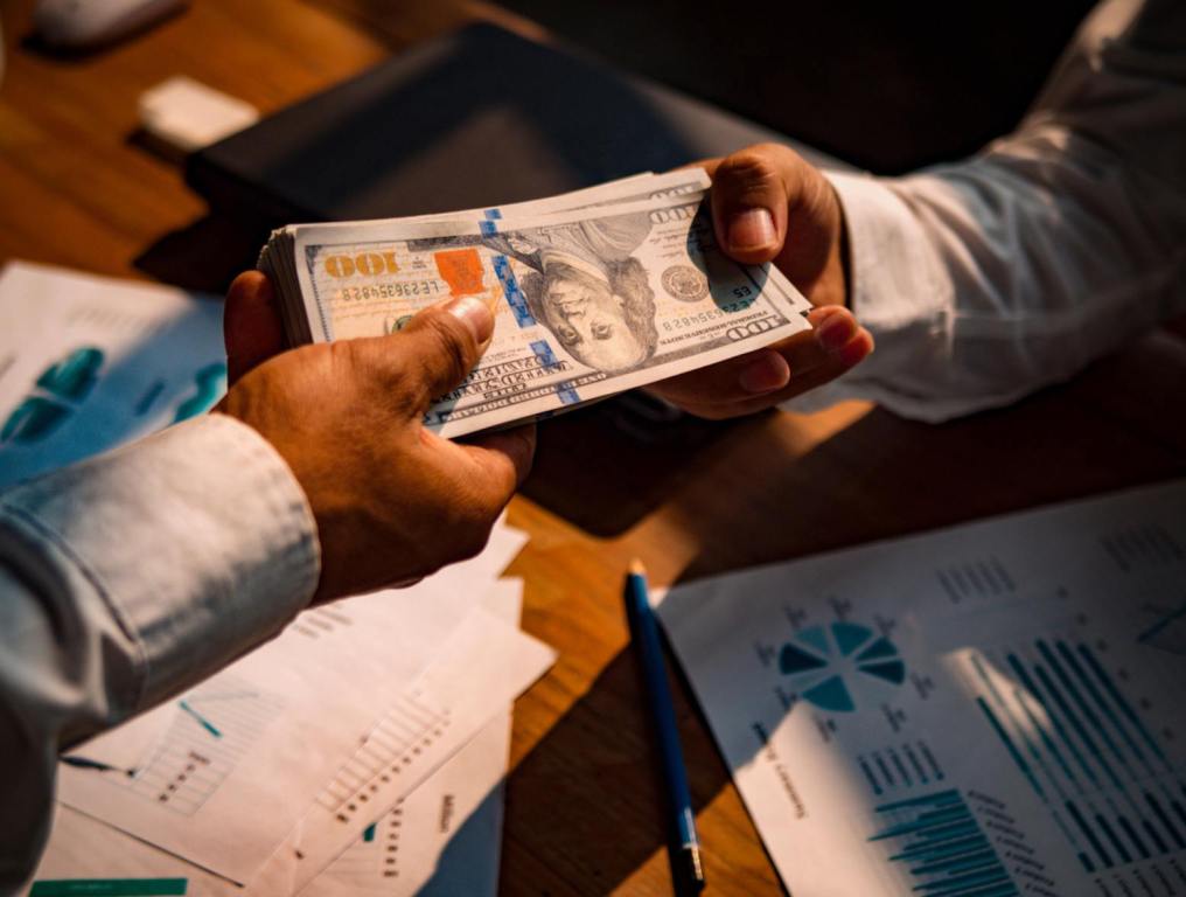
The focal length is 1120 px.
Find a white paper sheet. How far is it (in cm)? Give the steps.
Location: (272, 722)
Edges: (123, 828), (521, 543)
Size in pixels = sqrt((521 - 123)**2 + (828 - 543)**2) = 490 px
Actual size ~ 22.0 cm
Distance from the camera = focal length * actual size / size in pixels = 1120 * 22.0 / 490 = 50.3 cm
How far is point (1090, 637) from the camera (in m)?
0.546
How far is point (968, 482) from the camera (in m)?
0.616
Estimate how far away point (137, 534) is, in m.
0.376
